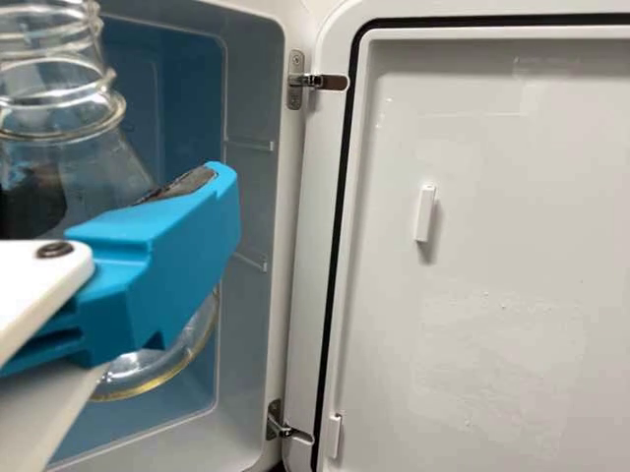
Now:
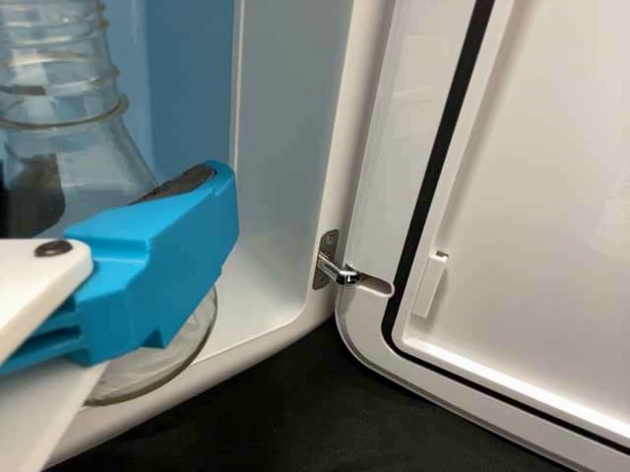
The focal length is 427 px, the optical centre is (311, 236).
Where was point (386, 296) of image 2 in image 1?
[310, 444]
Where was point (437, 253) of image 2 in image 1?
[335, 414]
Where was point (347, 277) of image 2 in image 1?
[286, 432]
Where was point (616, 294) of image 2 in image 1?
[430, 441]
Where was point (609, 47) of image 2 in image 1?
[392, 310]
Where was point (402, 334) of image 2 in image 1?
[322, 469]
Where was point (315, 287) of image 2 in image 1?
[267, 438]
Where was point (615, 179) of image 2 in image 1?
[412, 375]
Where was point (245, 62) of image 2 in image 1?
[223, 293]
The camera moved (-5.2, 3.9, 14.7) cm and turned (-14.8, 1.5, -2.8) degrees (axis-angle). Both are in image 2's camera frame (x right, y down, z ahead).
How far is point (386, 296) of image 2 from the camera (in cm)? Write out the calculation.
Same point in image 1: (310, 444)
Lens distortion: small
Without the rotation = (310, 444) rotated by (14.8, -1.5, 2.8) degrees = (293, 320)
Disparity in x = 293 − 386 = -93 px
Pixels from centre = 293 − 311 = -18 px
Depth = (focal length × move right − pixels from centre × move ahead) / disparity = (427 × (-5.2) − (-18) × 14.7) / (-93) = (-2220.4 − (-264.6)) / (-93) = -1955.8 / (-93) = 21.0 cm
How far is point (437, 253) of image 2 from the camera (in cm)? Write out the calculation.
Same point in image 1: (335, 414)
Lens distortion: small
Without the rotation = (335, 414) rotated by (14.8, -1.5, 2.8) degrees = (317, 295)
Disparity in x = 317 − 437 = -120 px
Pixels from centre = 317 − 311 = 6 px
Depth = (focal length × move right − pixels from centre × move ahead) / disparity = (427 × (-5.2) − 6 × 14.7) / (-120) = (-2220.4 − 88.2) / (-120) = -2308.6 / (-120) = 19.2 cm
